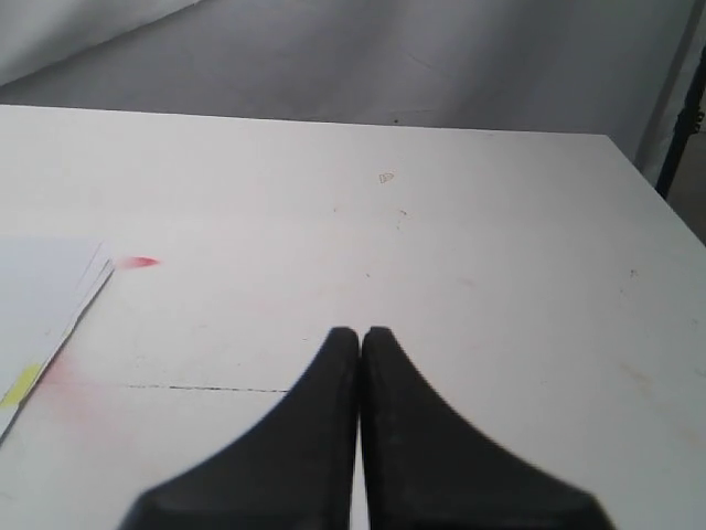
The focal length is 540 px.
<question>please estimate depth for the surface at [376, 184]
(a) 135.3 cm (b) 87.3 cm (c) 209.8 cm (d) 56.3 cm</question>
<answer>d</answer>
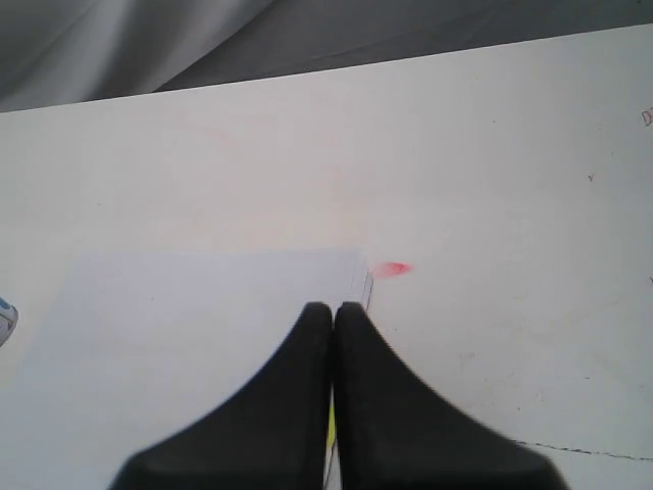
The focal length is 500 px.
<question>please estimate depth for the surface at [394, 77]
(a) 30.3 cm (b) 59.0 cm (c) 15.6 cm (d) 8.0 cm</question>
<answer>b</answer>
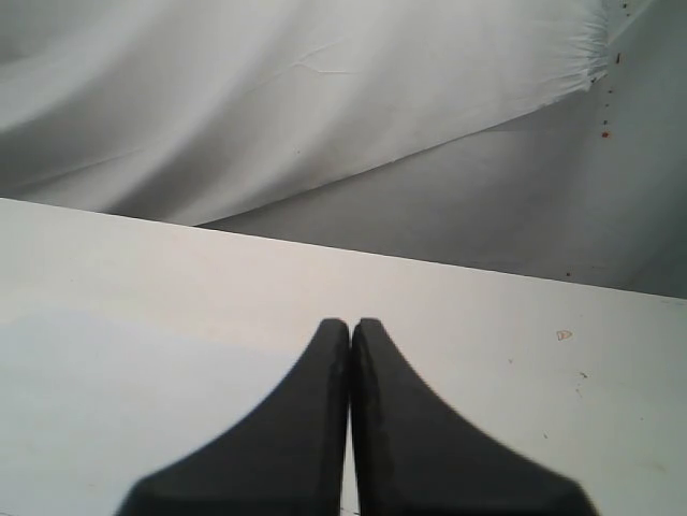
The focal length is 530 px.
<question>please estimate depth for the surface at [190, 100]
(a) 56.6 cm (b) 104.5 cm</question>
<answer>b</answer>
